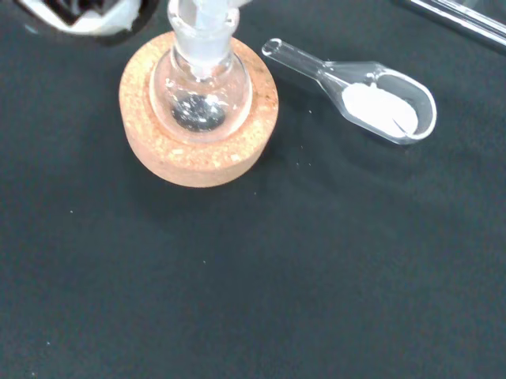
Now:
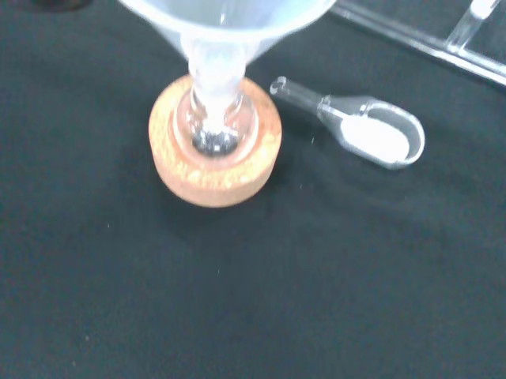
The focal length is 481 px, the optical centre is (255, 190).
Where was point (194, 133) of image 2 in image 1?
[176, 102]
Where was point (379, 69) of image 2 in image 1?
[384, 31]
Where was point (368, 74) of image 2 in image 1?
[371, 36]
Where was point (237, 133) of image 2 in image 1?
[227, 102]
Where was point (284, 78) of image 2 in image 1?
[278, 40]
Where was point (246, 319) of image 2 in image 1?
[237, 318]
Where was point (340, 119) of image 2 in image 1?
[342, 87]
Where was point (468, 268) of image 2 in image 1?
[481, 255]
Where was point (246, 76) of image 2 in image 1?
[235, 35]
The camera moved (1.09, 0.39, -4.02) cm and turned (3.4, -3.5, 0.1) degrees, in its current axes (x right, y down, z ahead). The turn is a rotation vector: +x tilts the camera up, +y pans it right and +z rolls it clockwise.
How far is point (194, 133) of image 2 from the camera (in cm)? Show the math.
Same point in image 1: (176, 102)
Lens distortion: small
Without the rotation = (176, 102) rotated by (-3.4, 3.5, -0.1) degrees = (206, 132)
Shift in x = 206 - 194 = 12 px
Pixels from centre = 206 - 255 = -49 px
Depth = (focal length × move right - pixels from centre × move ahead) / shift = (481 × 1.09 - (-49) × (-4.02)) / 12 = (524.29 - 196.98) / 12 = 327.31 / 12 = 27.3 cm
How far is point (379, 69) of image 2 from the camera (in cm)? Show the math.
Same point in image 1: (384, 31)
Lens distortion: small
Without the rotation = (384, 31) rotated by (-3.4, 3.5, -0.1) degrees = (413, 59)
Shift in x = 413 - 379 = 34 px
Pixels from centre = 413 - 255 = 158 px
Depth = (focal length × move right - pixels from centre × move ahead) / shift = (481 × 1.09 - 158 × (-4.02)) / 34 = (524.29 - (-635.16)) / 34 = 1159.45 / 34 = 34.1 cm
